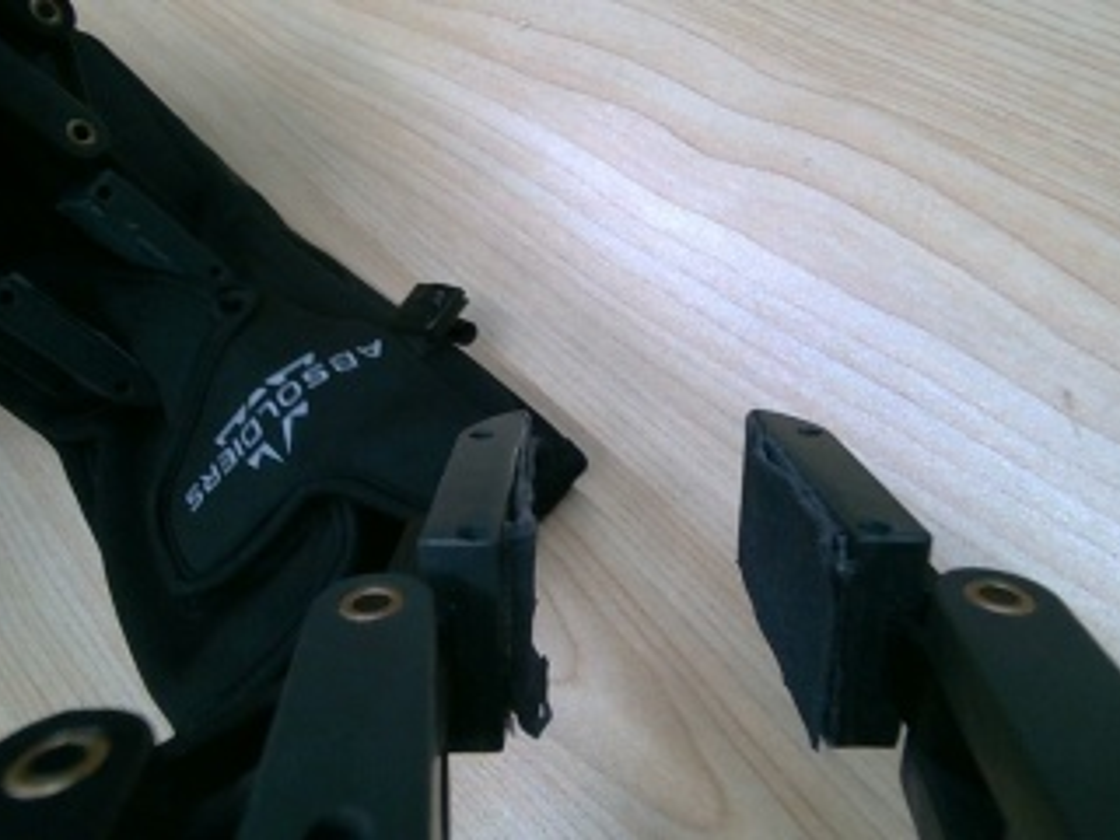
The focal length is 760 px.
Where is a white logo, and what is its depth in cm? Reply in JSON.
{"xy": [257, 435], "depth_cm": 14.3}
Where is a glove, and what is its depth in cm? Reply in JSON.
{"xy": [71, 267], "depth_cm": 16.6}
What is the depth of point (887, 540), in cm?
7.0
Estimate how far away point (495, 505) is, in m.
0.079
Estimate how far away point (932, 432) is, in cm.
15.0
